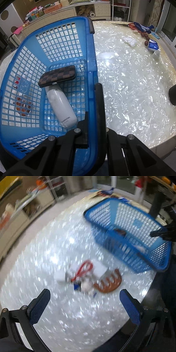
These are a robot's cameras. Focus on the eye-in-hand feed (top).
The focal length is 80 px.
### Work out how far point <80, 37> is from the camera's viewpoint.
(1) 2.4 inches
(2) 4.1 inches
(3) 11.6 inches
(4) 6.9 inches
4

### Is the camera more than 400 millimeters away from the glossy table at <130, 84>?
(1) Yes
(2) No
2

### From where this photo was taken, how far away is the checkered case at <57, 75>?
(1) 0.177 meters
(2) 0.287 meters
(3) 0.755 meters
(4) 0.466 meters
1

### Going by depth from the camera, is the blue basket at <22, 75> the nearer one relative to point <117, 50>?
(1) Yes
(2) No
1

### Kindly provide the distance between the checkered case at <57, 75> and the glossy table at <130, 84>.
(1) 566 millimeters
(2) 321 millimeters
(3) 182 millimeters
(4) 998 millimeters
3

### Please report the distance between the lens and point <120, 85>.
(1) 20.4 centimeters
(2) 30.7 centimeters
1

